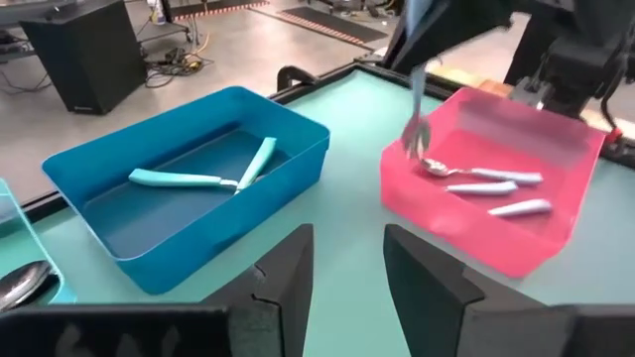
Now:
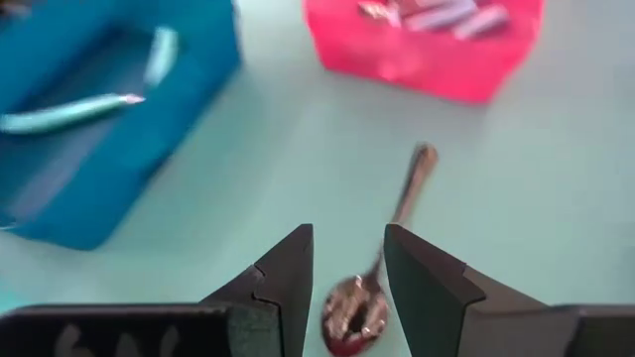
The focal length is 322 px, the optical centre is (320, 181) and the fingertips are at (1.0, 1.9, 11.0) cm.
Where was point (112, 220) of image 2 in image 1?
[181, 275]
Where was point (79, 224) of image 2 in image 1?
[160, 272]
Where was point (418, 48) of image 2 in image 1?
[458, 212]
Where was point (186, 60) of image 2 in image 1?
[280, 169]
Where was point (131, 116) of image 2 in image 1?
[225, 199]
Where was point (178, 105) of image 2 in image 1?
[262, 201]
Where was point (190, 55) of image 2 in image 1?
[286, 166]
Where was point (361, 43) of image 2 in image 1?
[414, 195]
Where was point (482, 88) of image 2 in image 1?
[518, 265]
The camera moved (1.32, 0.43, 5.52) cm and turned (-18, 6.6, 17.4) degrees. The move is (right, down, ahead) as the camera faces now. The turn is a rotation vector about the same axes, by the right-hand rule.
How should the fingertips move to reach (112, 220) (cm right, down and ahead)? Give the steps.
In image 1: (181, 275)
Lens distortion: small
Corrected for the turn = (181, 275) rotated by (18, -6.6, -17.4) degrees = (165, 217)
Parallax in x = 165 - 112 = 53 px
Pixels from centre = 165 - 320 = -155 px
Depth = (focal length * move right - pixels from centre * move ahead) / parallax = (322 * 1.32 - (-155) * 5.52) / 53 = (425.04 - (-855.6)) / 53 = 1280.64 / 53 = 24.2 cm
Right of the camera ~ -15.8 cm
Down from the camera ~ 3.0 cm
From the fingertips = (right, down, depth) - fingertips = (-15.8, 3.0, 24.2) - (1.0, 1.9, 11.0) = (-16.8, 1.1, 13.2) cm
Between the fingers? no
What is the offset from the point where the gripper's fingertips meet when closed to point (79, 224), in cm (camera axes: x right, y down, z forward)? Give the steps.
In image 1: (160, 272)
Lens distortion: small
Corrected for the turn = (160, 272) rotated by (18, -6.6, -17.4) degrees = (143, 221)
Parallax in x = 143 - 79 = 64 px
Pixels from centre = 143 - 320 = -177 px
Depth = (focal length * move right - pixels from centre * move ahead) / parallax = (322 * 1.32 - (-177) * 5.52) / 64 = (425.04 - (-977.04)) / 64 = 1402.08 / 64 = 21.9 cm
Right of the camera ~ -16.6 cm
Down from the camera ~ 3.0 cm
From the fingertips = (right, down, depth) - fingertips = (-16.6, 3.0, 21.9) - (1.0, 1.9, 11.0) = (-17.6, 1.1, 10.9) cm
Between the fingers? no
